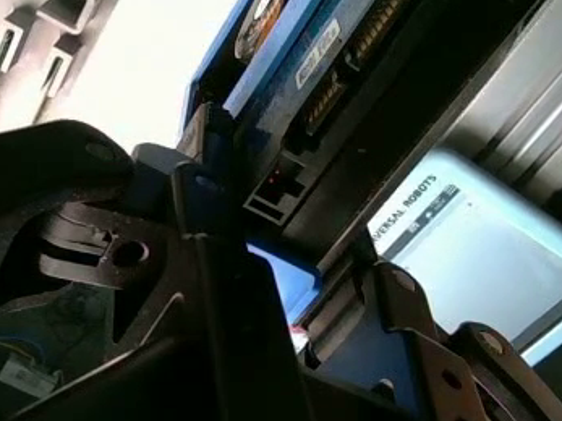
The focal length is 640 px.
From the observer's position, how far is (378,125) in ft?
0.411

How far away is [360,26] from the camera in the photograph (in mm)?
119

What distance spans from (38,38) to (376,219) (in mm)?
278

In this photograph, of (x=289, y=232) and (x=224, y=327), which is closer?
(x=224, y=327)

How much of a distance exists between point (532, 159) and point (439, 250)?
97 mm

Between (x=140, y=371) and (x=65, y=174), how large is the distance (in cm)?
3.5

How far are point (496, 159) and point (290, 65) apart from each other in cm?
39.7

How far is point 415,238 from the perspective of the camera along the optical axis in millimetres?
505

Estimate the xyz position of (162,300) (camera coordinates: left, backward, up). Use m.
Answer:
(0.018, -0.098, -0.014)

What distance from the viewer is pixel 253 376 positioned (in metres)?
0.078

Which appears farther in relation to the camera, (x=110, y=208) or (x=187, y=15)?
(x=187, y=15)

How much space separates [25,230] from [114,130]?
40.1 cm

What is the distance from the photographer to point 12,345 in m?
1.678

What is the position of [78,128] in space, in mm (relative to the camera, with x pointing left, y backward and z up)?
(35, -108, 14)

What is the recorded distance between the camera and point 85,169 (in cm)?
10.0

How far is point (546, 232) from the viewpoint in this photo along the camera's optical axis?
49.9 cm

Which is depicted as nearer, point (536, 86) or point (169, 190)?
point (169, 190)

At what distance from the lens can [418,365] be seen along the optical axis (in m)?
0.099

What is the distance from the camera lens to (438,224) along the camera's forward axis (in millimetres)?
498

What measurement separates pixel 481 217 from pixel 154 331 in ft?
1.426

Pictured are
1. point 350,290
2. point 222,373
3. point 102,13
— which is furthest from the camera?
point 102,13

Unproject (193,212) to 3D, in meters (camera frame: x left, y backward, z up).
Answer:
(0.015, -0.107, 0.000)

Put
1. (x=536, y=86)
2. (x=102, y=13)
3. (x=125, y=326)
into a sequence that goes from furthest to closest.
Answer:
(x=536, y=86) > (x=102, y=13) > (x=125, y=326)
